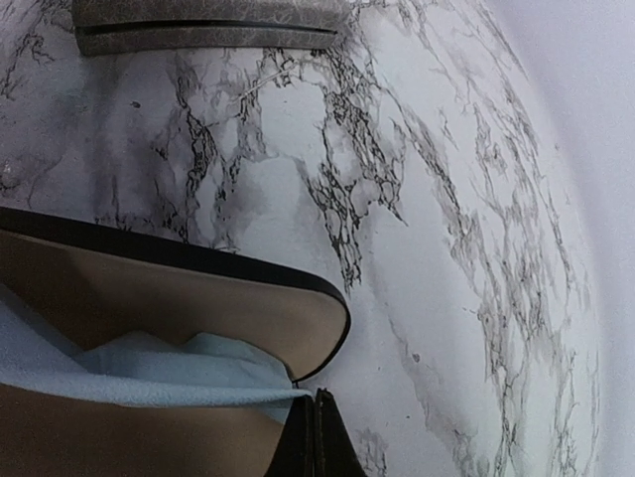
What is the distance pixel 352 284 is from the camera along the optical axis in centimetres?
17.2

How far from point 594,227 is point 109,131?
0.48 metres

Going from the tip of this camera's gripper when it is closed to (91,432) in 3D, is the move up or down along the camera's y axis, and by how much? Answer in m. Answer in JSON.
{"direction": "down", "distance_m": 0.026}

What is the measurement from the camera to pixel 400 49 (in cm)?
24.7

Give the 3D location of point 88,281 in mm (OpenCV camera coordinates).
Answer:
(-67, 14, 89)

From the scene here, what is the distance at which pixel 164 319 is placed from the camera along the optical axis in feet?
0.35

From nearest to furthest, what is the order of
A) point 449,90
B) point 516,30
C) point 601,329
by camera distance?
point 449,90 < point 601,329 < point 516,30

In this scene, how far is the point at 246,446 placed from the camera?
12.7 centimetres

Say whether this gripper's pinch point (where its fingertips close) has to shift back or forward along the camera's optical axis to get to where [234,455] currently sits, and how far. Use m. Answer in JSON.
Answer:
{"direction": "forward", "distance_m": 0.030}

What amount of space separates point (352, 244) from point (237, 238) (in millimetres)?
60

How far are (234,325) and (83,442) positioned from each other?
8.4 centimetres

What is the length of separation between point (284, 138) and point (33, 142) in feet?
0.43

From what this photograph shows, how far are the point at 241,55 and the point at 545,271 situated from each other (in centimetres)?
29.3

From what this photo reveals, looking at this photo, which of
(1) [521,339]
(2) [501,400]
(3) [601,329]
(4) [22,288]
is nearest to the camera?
(4) [22,288]

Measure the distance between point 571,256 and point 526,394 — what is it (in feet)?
0.54

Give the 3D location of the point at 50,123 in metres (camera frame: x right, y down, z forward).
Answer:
(-0.128, -0.055, 0.129)

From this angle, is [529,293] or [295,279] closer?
[295,279]

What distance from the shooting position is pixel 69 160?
0.428 ft

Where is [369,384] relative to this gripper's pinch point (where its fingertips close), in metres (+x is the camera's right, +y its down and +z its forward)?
(0.029, 0.023, 0.067)

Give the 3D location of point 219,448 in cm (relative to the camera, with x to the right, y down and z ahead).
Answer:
(-3.8, 8.9, 12.2)

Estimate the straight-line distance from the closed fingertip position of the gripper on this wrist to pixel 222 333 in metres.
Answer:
0.04

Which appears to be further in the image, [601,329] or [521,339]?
[601,329]

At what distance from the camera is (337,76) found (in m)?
0.21

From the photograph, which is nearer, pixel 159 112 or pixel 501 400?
pixel 159 112

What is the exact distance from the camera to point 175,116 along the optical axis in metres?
0.16

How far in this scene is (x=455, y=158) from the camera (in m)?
0.23

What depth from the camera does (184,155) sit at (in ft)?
0.51
